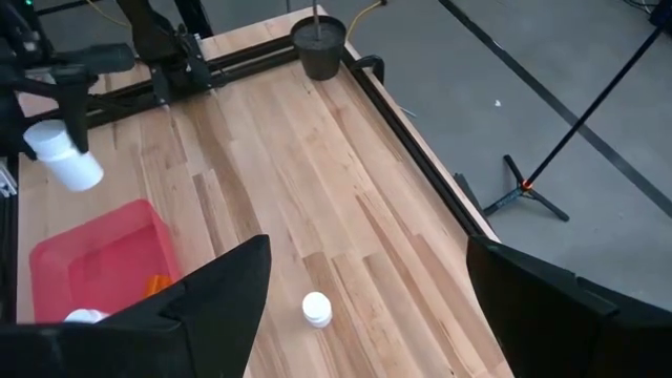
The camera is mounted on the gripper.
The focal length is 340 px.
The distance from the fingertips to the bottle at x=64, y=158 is fifteen inches.
